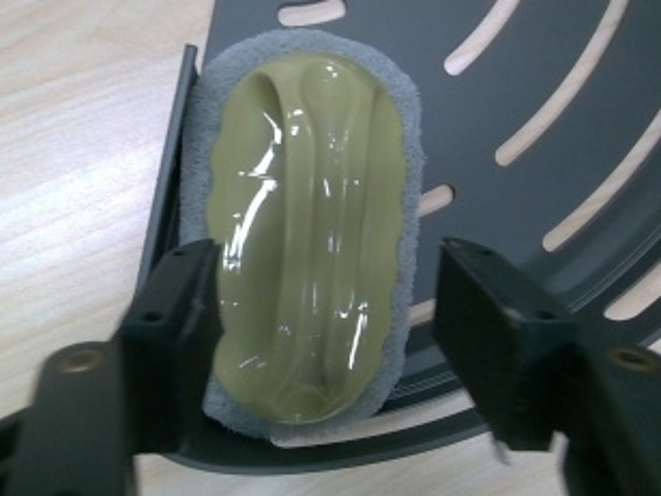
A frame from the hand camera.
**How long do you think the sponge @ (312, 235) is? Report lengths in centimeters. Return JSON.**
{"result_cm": 14}

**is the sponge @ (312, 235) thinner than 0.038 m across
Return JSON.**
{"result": false}

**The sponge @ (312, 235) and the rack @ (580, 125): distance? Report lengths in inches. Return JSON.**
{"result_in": 5}

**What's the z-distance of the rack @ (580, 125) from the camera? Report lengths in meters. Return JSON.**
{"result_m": 0.18}

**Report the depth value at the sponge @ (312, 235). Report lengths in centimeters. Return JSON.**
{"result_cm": 14}

